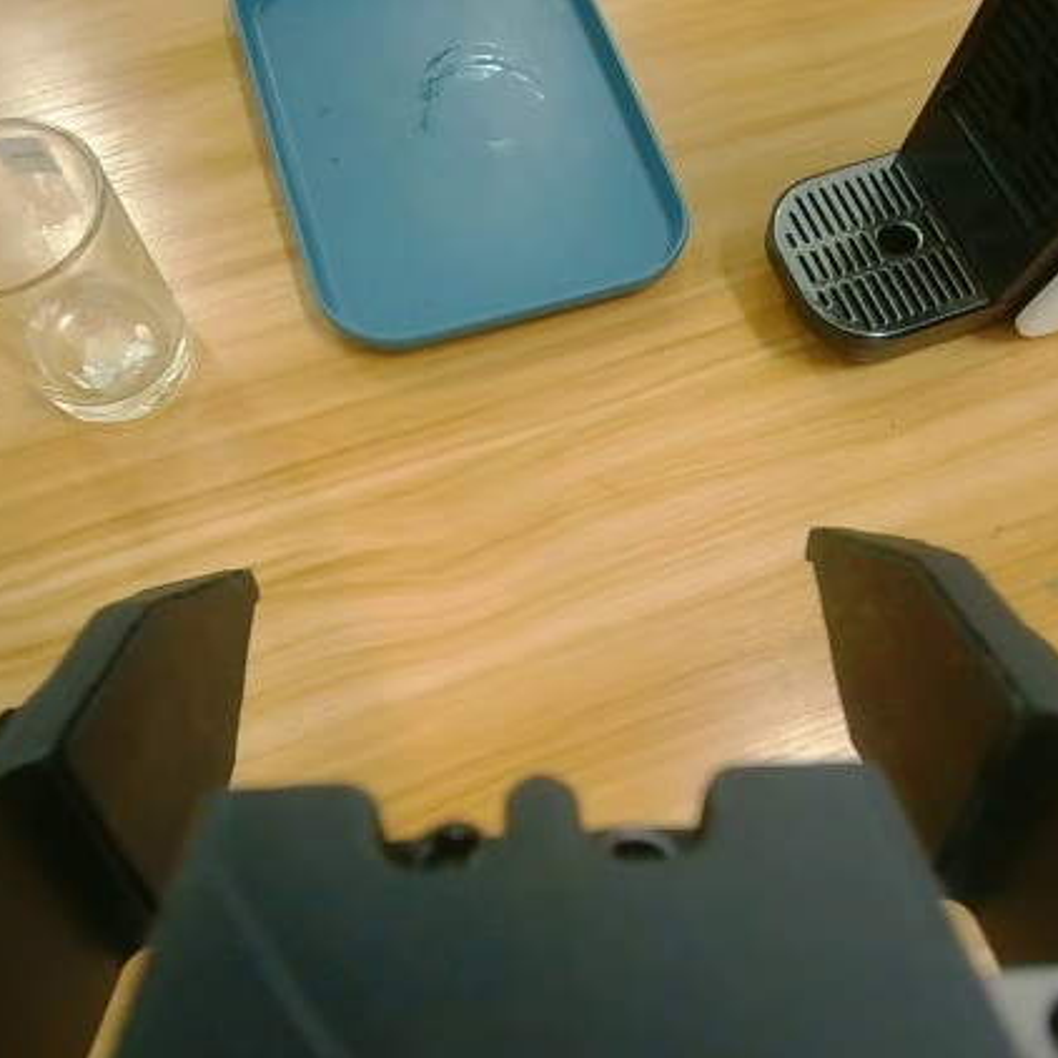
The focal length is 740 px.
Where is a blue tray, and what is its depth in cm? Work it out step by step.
Position in the image: (455, 141)
Endpoints: (275, 175), (632, 86)
Size in the image = √((632 − 275)² + (175 − 86)²) = 368 px
Actual size ≈ 17.3 cm
Depth = focal length × actual size / size in the image = 740 × 17.3 / 368 = 34.8 cm
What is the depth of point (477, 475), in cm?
31.0
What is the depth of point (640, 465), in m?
0.313
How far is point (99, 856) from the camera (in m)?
0.081
